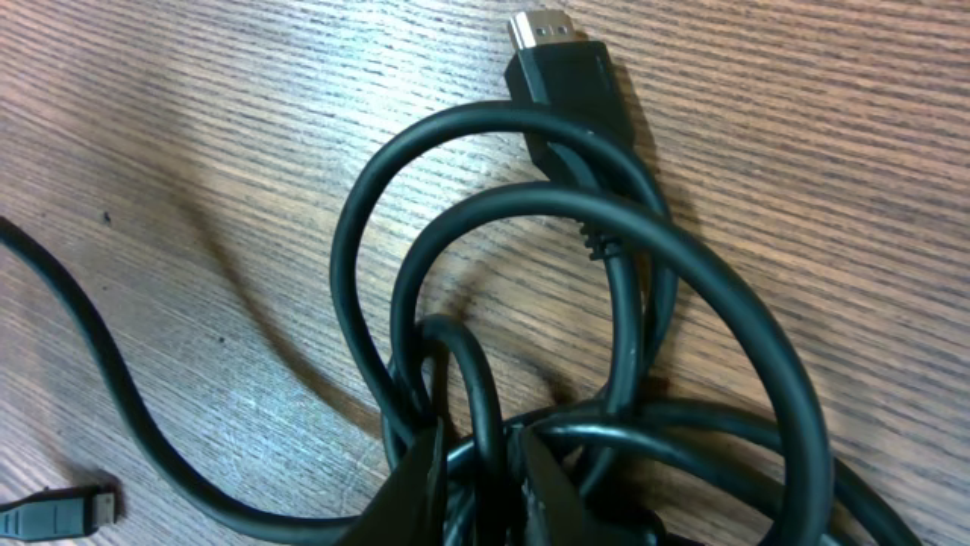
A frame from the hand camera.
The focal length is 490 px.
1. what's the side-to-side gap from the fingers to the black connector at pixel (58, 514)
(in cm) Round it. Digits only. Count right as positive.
-14
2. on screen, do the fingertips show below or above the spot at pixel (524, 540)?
Above.
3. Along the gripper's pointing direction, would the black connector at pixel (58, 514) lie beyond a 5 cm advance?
No.
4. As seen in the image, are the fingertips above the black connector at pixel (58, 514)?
Yes.
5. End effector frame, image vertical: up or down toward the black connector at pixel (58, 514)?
down
